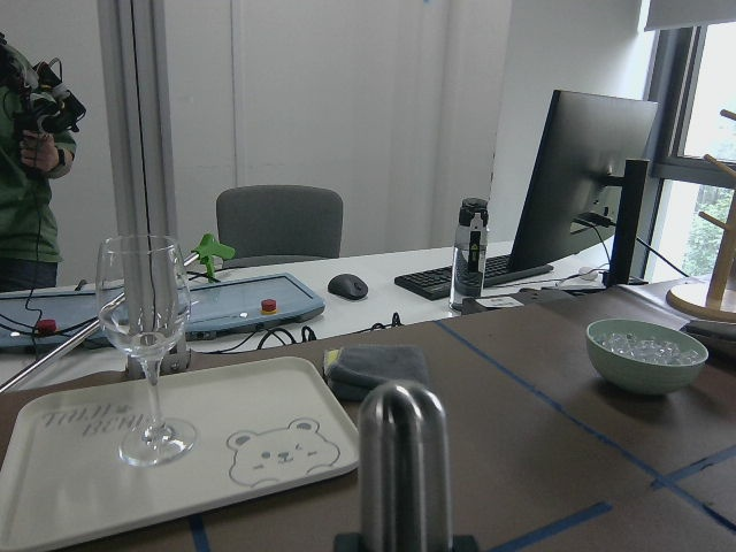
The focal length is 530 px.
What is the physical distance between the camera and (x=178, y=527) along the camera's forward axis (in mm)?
415

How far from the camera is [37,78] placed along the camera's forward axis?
3.634ft

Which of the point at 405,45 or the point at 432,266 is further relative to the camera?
the point at 405,45

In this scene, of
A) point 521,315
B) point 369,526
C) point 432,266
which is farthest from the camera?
point 432,266

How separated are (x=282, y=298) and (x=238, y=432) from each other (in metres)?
0.607

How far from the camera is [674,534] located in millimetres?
428

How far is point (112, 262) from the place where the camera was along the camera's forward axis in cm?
44.3

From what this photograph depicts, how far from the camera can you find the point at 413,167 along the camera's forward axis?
2779mm

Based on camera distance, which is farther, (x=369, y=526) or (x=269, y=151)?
(x=269, y=151)

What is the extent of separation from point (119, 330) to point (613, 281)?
3.203 ft

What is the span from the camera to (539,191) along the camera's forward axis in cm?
91.0

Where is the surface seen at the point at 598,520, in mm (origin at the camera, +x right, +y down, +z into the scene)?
(189, 199, 440)

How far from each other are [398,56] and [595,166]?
6.401 ft

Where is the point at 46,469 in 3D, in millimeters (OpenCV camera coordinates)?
(-284, 168, 470)

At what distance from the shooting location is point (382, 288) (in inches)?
50.99

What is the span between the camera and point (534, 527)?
1.410ft

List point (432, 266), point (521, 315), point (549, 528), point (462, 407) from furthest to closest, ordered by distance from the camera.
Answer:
point (432, 266) → point (521, 315) → point (462, 407) → point (549, 528)

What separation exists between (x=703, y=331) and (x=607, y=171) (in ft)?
1.483

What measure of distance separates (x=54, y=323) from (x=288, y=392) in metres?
0.552

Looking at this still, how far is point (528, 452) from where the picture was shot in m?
0.524

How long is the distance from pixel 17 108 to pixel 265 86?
4.783ft

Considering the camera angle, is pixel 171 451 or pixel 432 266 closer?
pixel 171 451

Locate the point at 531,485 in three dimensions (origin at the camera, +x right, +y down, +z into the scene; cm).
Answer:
(14.6, 18.5, 47.8)
